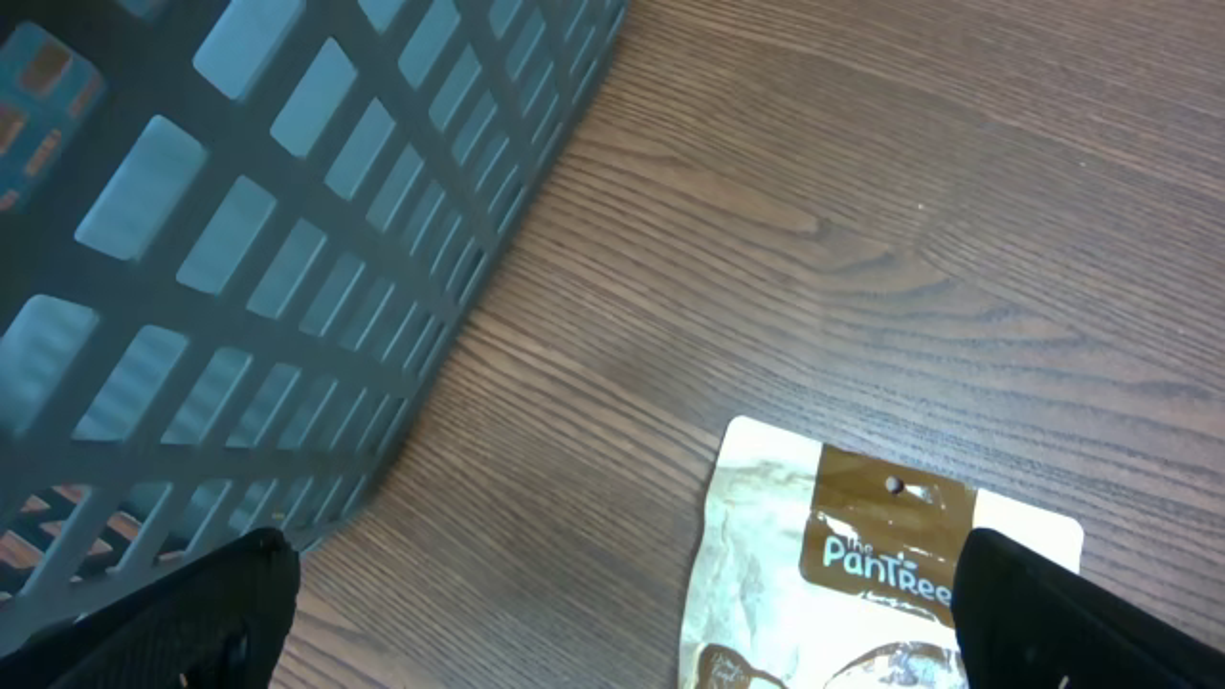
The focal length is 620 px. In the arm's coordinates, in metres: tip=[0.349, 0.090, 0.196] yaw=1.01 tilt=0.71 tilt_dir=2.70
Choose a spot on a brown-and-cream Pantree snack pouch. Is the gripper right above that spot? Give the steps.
Brown-and-cream Pantree snack pouch: pixel (839, 527)
Going straight down, the gripper lands at: (654, 526)
Error right in the picture: about 0.079 m
Error up in the picture: about 0.001 m
Picture right, in the arm's axes = (cos(yaw), sin(yaw)) = (cos(1.01), sin(1.01)) = (0.532, 0.847)
Picture up, in the arm's axes = (-sin(yaw), cos(yaw)) = (-0.847, 0.532)
Move = error right * picture right + error up * picture up = 0.079 * (0.532, 0.847) + 0.001 * (-0.847, 0.532) = (0.041, 0.067) m
New position = tip + move = (0.349, 0.090) + (0.041, 0.067) = (0.390, 0.157) m
Distance to move = sqrt(0.041^2 + 0.067^2) = 0.079 m
Lined up (within 0.02 m)? 0.079 >= 0.02, so no
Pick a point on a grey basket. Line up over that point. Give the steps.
Grey basket: pixel (278, 154)
Going straight down, the gripper lands at: (654, 526)
Error right in the picture: about -0.078 m
Error up in the picture: about 0.085 m
Picture right, in the arm's axes = (cos(yaw), sin(yaw)) = (cos(1.01), sin(1.01)) = (0.532, 0.847)
Picture up, in the arm's axes = (-sin(yaw), cos(yaw)) = (-0.847, 0.532)
Move = error right * picture right + error up * picture up = -0.078 * (0.532, 0.847) + 0.085 * (-0.847, 0.532) = (-0.113, -0.021) m
New position = tip + move = (0.349, 0.090) + (-0.113, -0.021) = (0.236, 0.069) m
Distance to move = sqrt((-0.113)^2 + (-0.021)^2) = 0.115 m
Lined up already (within 0.02 m)? 0.115 >= 0.02, so no
